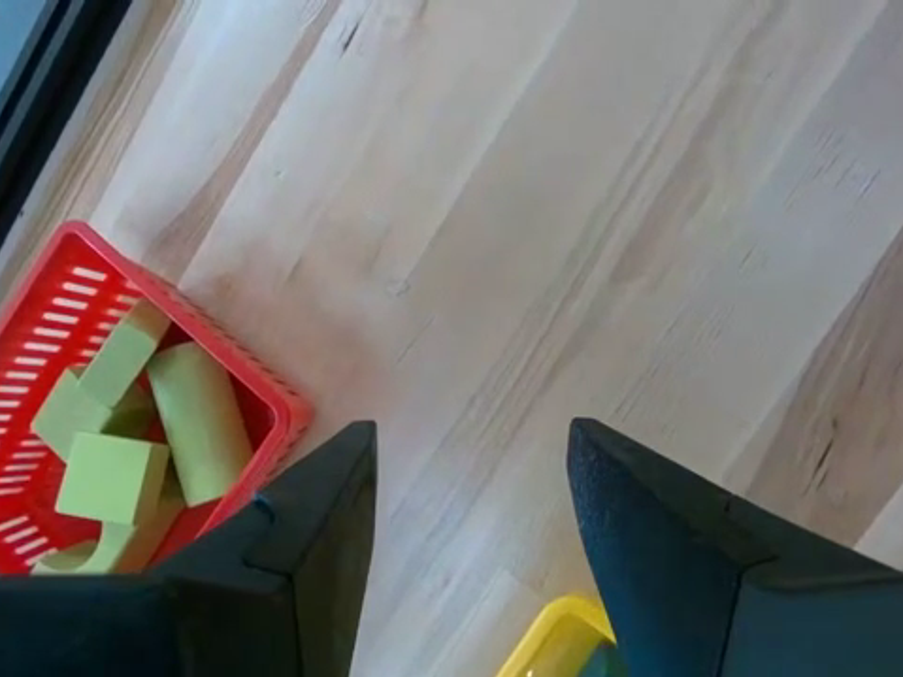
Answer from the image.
In the approach direction, what's the distance between the fingertips and the light green block located at (187, 376)?
Answer: ~4.8 inches
To center the gripper on the light green block located at (187, 376), go left or right?
Answer: left
